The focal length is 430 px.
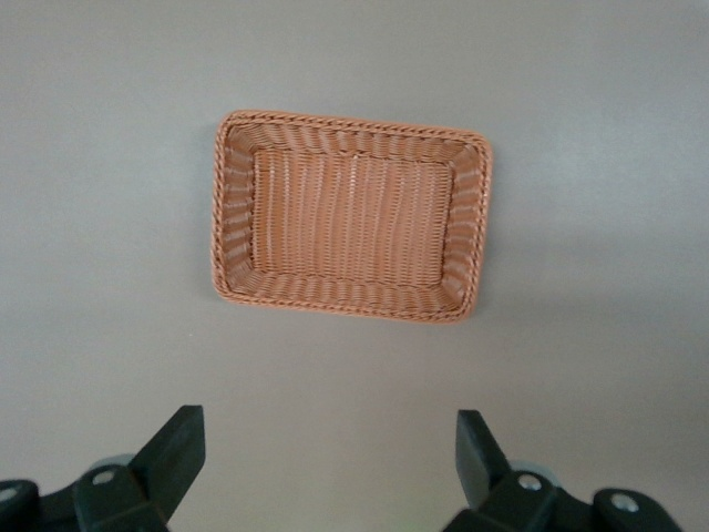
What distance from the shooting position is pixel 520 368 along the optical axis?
634mm

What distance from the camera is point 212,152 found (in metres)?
0.593

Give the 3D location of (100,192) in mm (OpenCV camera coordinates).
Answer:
(-366, -111, 605)

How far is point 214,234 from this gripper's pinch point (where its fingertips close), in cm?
43.5

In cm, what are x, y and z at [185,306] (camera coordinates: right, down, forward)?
(-25.3, 5.2, 62.9)

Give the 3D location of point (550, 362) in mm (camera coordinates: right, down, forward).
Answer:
(284, 136, 632)

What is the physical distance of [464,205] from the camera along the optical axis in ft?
1.852

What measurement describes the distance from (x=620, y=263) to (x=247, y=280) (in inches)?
20.76

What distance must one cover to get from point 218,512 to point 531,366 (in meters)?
0.541

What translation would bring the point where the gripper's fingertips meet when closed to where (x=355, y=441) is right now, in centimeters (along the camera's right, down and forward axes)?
(0.6, 20.0, 49.4)

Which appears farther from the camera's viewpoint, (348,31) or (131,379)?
(131,379)

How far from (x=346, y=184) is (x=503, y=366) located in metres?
0.351

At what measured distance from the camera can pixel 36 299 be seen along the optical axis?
0.632 metres

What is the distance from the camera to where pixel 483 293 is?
24.30 inches

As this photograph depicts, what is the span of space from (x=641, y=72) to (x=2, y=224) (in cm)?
91.3

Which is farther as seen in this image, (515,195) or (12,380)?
(12,380)

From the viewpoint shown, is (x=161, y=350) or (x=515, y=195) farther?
(x=161, y=350)

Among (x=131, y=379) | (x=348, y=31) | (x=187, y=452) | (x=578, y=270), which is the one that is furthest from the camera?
(x=131, y=379)

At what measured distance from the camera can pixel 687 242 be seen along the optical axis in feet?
1.969

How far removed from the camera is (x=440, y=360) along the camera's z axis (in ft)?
2.082

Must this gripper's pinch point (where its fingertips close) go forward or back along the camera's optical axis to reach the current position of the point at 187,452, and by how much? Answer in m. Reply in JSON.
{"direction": "back", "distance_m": 0.029}

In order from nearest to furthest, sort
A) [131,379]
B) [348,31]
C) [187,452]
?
[187,452] → [348,31] → [131,379]

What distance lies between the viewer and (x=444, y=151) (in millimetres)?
556

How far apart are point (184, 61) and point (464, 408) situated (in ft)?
2.078

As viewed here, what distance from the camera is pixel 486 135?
1.911 feet

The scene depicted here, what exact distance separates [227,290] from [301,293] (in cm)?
9.7

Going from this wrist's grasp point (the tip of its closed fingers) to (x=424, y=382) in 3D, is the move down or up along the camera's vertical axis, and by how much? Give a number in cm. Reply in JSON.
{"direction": "down", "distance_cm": 10.5}
